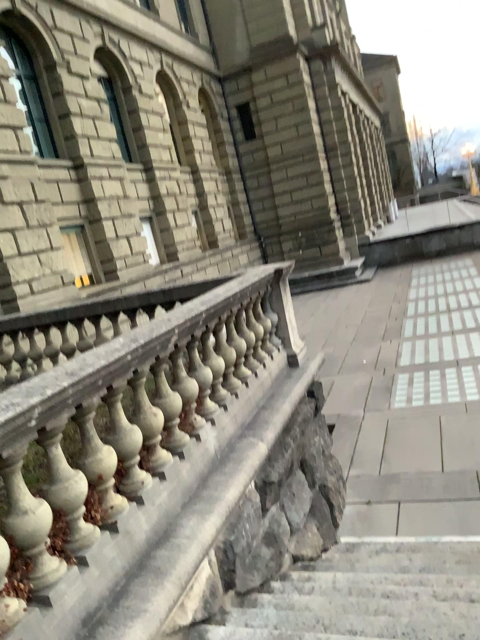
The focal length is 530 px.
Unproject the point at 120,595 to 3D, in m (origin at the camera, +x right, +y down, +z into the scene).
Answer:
(-0.55, 1.32, 2.48)

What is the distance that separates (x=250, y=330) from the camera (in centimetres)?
488

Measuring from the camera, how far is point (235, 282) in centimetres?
459

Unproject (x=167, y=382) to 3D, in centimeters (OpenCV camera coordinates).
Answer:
(-46, 45, 345)

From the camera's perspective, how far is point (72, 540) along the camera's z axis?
2443mm

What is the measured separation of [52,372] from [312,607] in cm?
208

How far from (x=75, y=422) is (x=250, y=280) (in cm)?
249

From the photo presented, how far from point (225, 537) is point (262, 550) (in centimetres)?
54

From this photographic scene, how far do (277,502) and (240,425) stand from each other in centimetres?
64

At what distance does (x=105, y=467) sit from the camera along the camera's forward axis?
9.00 feet

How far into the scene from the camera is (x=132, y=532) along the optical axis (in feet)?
8.95

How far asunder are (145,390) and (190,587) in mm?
1096

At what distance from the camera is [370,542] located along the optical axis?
15.4 ft

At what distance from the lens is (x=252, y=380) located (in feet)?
15.5

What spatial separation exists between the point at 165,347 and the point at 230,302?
1.08m

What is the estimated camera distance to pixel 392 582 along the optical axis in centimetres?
348

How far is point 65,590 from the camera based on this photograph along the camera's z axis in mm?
2291

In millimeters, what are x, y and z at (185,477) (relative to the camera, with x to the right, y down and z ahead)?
(-334, 1020, 3291)
